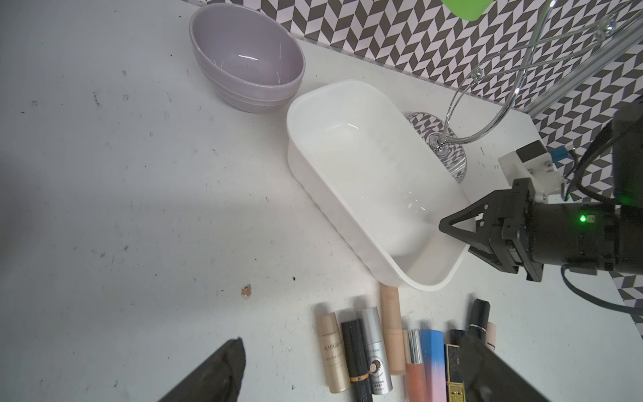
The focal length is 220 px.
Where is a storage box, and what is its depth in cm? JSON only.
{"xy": [351, 84], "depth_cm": 30.4}
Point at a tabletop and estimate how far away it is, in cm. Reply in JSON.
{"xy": [139, 208], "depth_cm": 21.6}
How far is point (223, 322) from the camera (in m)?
0.21
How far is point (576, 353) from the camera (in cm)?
38.6
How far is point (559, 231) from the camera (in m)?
0.20
